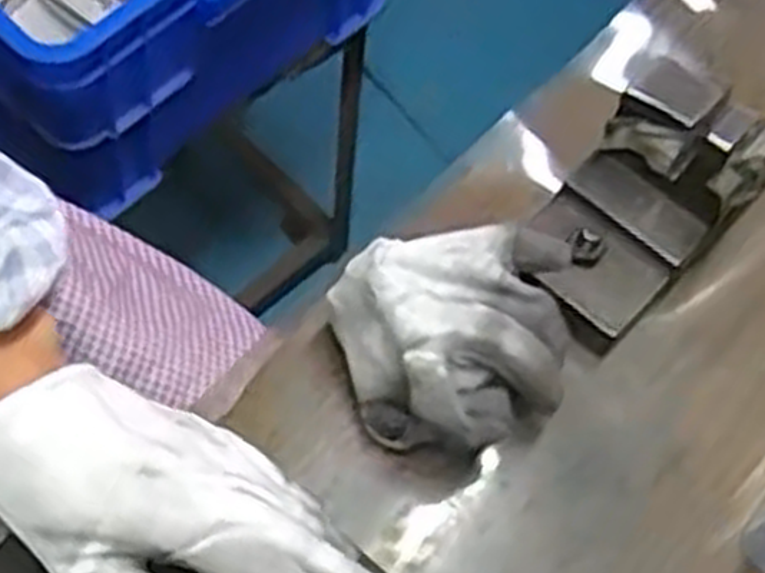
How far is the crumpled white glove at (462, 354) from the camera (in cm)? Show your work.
Opposite edges: (333, 336), (570, 337)
Real size ≈ 9.5 cm
Size in the image = √((570 − 333)² + (337 − 336)²) = 237 px
Focal length ≈ 1140 px
Depth = focal length × real size / size in the image = 1140 × 9.5 / 237 = 45.7 cm
